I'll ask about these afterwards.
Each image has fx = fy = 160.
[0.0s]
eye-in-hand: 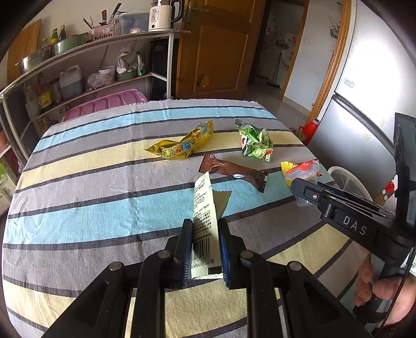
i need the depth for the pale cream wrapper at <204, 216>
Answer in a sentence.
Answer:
The range from the camera to the pale cream wrapper at <204, 216> is 0.113 m.
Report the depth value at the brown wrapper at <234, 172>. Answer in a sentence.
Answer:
The distance from the camera to the brown wrapper at <234, 172> is 0.192 m.
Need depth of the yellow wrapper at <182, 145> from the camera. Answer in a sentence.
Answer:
The z-distance from the camera to the yellow wrapper at <182, 145> is 0.197 m.
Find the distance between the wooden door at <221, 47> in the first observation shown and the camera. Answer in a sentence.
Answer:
The z-distance from the camera to the wooden door at <221, 47> in the first observation shown is 0.916 m.
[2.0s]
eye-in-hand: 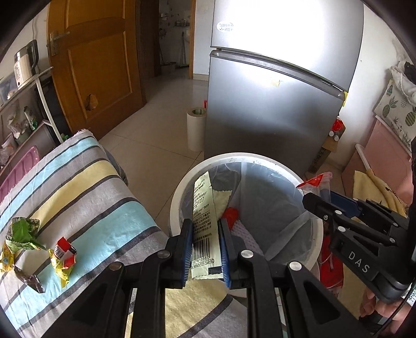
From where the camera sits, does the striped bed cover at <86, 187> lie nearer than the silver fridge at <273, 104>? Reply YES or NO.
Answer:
YES
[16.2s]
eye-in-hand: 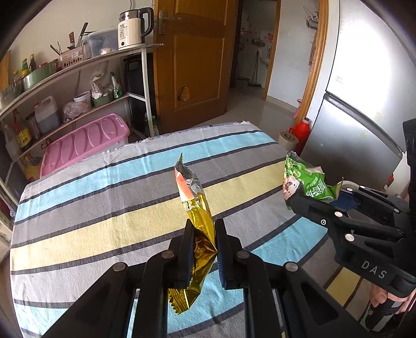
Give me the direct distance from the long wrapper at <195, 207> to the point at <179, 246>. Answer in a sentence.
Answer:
Going straight from the long wrapper at <195, 207> to the point at <179, 246> covers 0.030 m.
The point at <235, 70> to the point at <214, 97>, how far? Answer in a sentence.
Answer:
The distance from the point at <235, 70> to the point at <214, 97> is 1.659 m.
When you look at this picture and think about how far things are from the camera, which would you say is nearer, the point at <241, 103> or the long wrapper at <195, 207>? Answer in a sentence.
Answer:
Out of the point at <241, 103> and the long wrapper at <195, 207>, closest to the camera is the long wrapper at <195, 207>.
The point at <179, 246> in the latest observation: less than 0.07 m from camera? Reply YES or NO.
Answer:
NO
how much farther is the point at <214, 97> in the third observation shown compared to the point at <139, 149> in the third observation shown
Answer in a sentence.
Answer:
The point at <214, 97> in the third observation shown is farther from the camera than the point at <139, 149> in the third observation shown by 1.060 m.
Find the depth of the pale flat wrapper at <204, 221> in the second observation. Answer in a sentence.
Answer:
From the lens, the pale flat wrapper at <204, 221> in the second observation is about 0.110 m away.
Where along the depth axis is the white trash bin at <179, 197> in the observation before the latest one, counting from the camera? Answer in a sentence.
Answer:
The z-distance from the camera to the white trash bin at <179, 197> in the observation before the latest one is 0.225 m.
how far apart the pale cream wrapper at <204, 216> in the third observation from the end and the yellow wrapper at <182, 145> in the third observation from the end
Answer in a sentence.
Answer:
The distance of the pale cream wrapper at <204, 216> in the third observation from the end from the yellow wrapper at <182, 145> in the third observation from the end is about 0.113 m.
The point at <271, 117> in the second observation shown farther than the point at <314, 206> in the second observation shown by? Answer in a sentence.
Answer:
The point at <271, 117> in the second observation shown sits deeper in the scene than the point at <314, 206> in the second observation shown, by 0.363 m.
